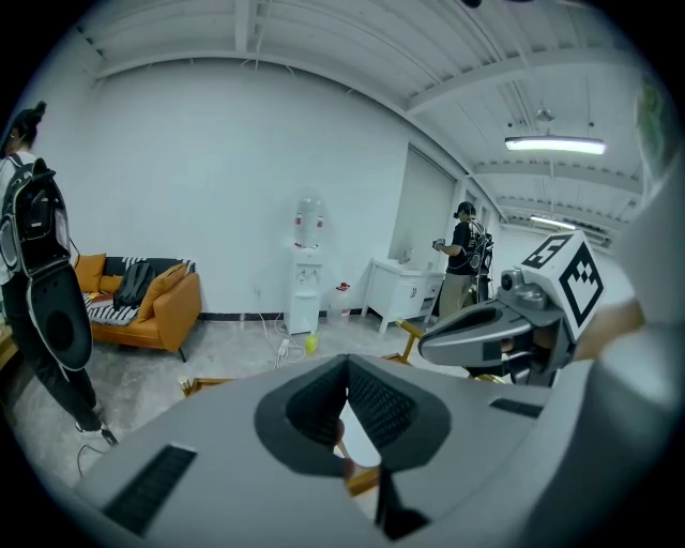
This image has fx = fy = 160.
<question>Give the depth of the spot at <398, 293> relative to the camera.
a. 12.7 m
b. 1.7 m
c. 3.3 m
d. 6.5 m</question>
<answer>b</answer>
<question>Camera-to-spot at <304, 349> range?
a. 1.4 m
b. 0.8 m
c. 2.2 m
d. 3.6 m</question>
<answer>a</answer>
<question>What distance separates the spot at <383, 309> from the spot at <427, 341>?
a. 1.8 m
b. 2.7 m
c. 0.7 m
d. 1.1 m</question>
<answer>a</answer>
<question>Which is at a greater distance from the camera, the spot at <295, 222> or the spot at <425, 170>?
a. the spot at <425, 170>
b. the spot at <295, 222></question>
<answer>a</answer>
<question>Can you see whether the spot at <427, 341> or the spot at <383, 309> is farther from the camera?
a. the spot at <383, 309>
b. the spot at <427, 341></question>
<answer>a</answer>
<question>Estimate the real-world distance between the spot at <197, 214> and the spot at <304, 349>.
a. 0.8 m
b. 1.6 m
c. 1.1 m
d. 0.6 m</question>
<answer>b</answer>
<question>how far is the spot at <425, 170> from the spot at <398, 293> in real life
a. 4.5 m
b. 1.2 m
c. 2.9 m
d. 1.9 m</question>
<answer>d</answer>
